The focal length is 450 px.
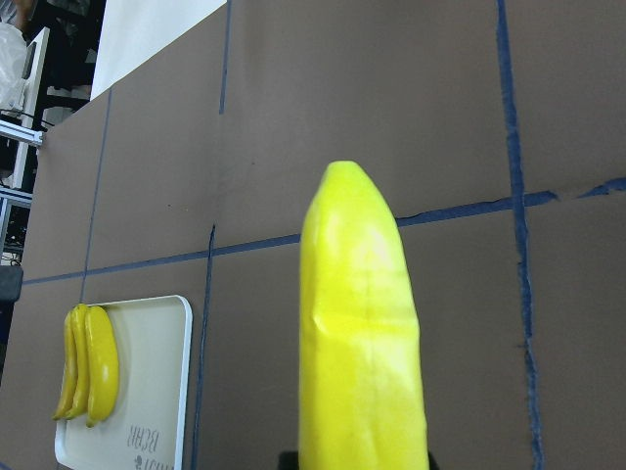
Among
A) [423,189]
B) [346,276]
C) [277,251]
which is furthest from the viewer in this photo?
[277,251]

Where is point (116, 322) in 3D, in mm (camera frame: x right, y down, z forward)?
(-326, 147, 747)

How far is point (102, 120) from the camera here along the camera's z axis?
963 millimetres

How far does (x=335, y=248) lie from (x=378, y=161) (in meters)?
0.349

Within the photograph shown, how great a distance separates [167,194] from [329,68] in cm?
34.3

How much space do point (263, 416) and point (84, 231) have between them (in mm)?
621

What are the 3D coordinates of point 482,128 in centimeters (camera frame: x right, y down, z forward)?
(14.4, -9.0, 38.8)

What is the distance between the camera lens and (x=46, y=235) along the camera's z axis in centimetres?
105.9

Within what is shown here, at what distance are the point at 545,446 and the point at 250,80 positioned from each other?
0.538 meters

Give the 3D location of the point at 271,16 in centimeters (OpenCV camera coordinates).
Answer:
(-5.9, -30.0, 62.4)

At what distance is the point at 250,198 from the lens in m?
0.579

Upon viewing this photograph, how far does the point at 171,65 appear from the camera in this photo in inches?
31.30

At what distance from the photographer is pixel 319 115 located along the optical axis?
524 millimetres

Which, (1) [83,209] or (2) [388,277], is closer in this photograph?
(2) [388,277]

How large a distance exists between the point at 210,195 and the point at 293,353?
0.273 m

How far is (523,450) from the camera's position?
1.051 feet

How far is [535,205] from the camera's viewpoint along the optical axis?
13.68 inches

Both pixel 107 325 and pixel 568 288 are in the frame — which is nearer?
pixel 568 288

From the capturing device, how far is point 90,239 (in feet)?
2.915

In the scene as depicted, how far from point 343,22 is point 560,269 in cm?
36.6

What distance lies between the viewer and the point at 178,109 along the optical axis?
29.49 inches

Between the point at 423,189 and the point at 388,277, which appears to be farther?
the point at 423,189

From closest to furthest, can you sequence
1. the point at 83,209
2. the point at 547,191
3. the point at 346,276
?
the point at 346,276 < the point at 547,191 < the point at 83,209
